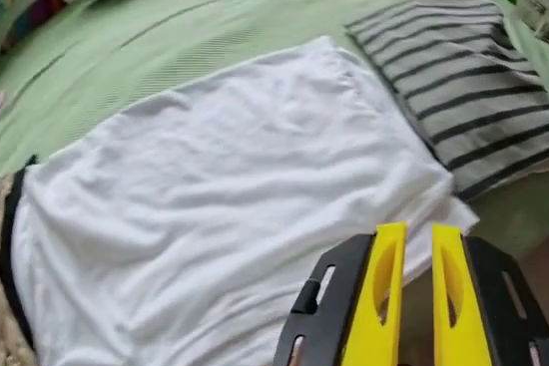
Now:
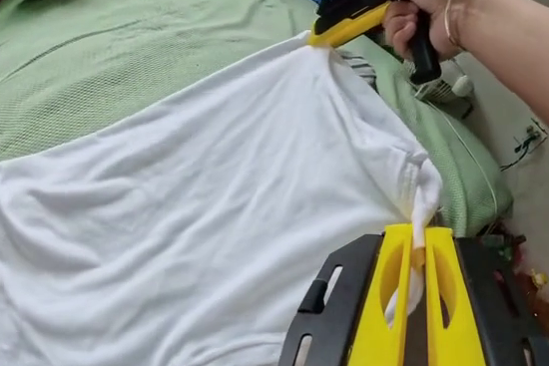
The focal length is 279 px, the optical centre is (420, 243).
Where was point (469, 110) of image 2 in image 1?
out of view
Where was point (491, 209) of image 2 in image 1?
out of view
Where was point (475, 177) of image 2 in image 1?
out of view
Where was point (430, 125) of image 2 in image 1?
out of view
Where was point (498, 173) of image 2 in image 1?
out of view
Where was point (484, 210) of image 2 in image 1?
out of view
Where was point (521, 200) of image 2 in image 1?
out of view
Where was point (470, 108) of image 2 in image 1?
out of view
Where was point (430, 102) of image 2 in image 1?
out of view
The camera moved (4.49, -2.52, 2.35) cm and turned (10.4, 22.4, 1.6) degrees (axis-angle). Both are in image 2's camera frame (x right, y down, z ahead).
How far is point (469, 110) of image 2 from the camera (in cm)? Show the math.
Match in image 1: out of view, so can't triangulate
Estimated depth ~ 104.2 cm
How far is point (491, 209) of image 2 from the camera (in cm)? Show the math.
Match in image 1: out of view, so can't triangulate
Estimated depth ~ 74.7 cm
